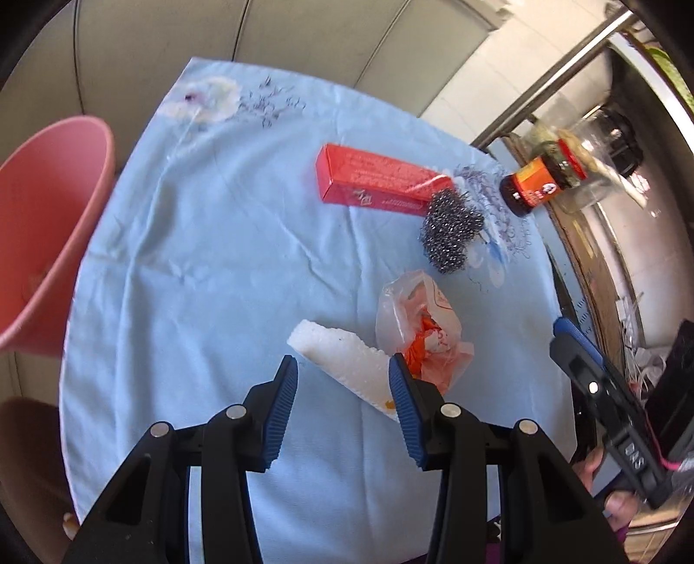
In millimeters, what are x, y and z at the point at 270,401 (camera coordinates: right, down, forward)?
(-26, 37, 85)

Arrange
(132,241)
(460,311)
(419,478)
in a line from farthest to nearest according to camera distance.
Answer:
(460,311), (419,478), (132,241)

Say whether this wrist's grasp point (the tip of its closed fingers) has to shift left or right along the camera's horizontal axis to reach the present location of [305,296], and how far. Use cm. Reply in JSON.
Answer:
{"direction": "left", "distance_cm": 2.4}

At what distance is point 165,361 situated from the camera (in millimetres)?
114

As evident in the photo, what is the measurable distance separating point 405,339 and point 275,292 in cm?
7.9

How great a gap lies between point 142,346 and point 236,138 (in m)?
0.168

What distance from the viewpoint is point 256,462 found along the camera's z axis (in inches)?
2.49

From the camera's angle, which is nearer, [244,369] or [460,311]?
[244,369]

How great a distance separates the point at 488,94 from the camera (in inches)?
25.28

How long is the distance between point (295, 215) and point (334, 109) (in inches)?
5.84

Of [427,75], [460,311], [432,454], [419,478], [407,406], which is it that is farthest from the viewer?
[427,75]

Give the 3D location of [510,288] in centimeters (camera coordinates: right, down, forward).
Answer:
(18.5, -0.7, 26.1)

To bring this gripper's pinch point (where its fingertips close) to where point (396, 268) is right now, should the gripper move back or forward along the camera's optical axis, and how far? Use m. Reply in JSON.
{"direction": "forward", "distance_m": 0.068}

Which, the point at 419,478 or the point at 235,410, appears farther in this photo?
the point at 419,478

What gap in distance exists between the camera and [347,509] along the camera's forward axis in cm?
12.3

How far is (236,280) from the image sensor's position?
0.480 feet

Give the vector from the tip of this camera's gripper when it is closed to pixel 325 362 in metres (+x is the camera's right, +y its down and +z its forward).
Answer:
(-0.011, 0.002, 0.010)

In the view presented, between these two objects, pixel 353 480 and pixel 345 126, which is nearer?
pixel 353 480

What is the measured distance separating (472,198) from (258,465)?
0.330m

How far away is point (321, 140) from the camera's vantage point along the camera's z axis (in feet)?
0.695

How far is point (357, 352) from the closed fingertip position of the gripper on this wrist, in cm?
1.4

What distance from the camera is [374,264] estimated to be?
0.626 feet

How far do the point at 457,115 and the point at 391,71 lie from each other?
1.043 ft

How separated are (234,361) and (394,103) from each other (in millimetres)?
1027

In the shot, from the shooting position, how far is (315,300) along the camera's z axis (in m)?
0.163

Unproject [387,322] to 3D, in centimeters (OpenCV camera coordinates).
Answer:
(2.3, 1.5, 14.8)

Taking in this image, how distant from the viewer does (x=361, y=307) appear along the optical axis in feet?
0.573
